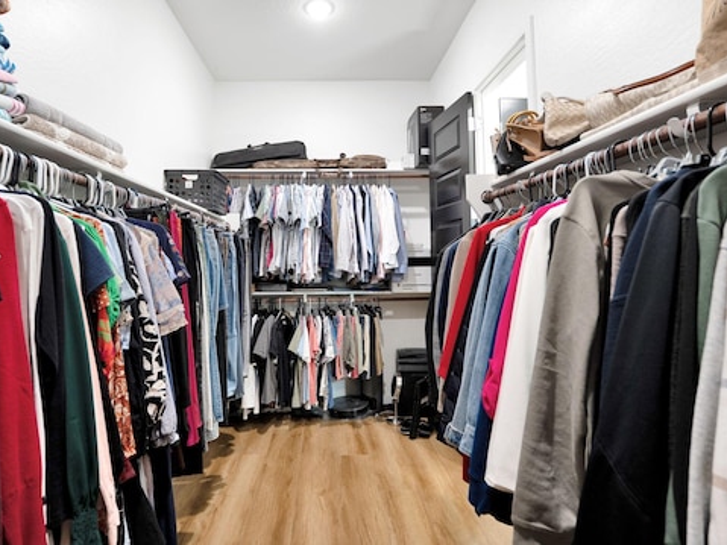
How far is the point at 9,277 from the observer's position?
1.94 feet

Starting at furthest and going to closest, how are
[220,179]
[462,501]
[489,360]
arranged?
1. [220,179]
2. [462,501]
3. [489,360]

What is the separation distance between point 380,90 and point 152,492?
3.62m

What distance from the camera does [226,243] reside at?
218cm

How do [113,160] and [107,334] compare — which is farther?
[113,160]

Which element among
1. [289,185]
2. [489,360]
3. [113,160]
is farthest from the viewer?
[289,185]

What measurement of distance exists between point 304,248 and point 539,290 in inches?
93.7

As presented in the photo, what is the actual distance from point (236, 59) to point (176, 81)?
27.8 inches

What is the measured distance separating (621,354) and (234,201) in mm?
2980

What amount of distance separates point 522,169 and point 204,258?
4.40 feet

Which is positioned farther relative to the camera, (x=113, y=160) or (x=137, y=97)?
(x=137, y=97)

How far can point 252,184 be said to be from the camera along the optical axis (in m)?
3.41

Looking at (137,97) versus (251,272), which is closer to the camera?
(137,97)

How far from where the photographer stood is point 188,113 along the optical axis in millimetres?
2933

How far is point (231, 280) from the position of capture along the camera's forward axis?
86.5 inches

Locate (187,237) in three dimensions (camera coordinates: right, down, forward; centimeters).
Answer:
(-74, -14, 155)

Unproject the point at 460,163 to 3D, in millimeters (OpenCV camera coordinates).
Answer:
(651, -753, 2756)

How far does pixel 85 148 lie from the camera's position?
4.18ft

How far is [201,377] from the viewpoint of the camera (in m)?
1.52

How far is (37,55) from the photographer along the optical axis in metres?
1.37

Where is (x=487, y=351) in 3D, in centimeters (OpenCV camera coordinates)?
(30, 19, 99)

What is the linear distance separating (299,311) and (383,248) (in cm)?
85

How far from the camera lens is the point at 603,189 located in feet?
2.62
